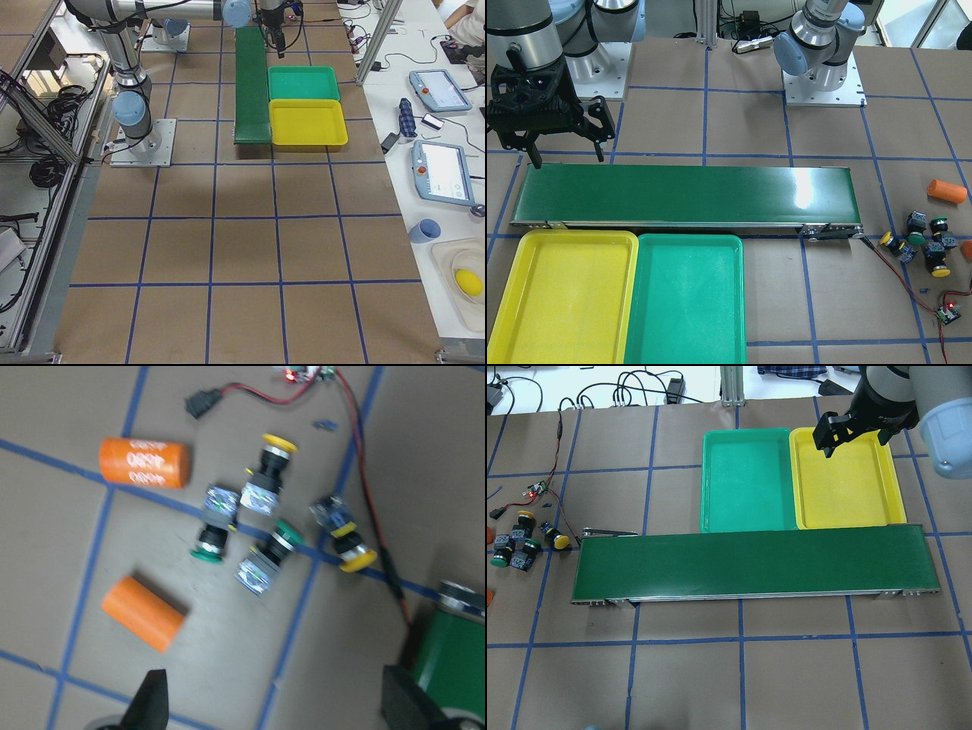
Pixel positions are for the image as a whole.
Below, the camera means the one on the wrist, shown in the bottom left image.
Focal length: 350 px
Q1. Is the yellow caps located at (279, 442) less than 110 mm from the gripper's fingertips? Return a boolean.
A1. False

